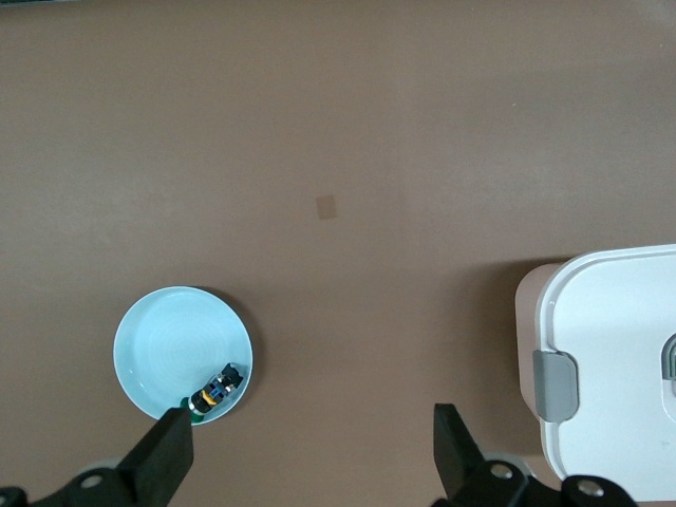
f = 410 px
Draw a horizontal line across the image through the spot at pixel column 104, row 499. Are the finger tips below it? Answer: No.
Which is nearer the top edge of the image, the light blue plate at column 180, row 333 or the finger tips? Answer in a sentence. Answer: The light blue plate at column 180, row 333 is closer to the top edge than the finger tips.
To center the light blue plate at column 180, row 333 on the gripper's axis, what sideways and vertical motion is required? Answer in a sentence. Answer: It's 20.4 centimeters to the left and 7.0 centimeters down in the gripper's frame.
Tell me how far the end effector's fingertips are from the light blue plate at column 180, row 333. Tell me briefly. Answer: 42.9 centimeters, roughly.
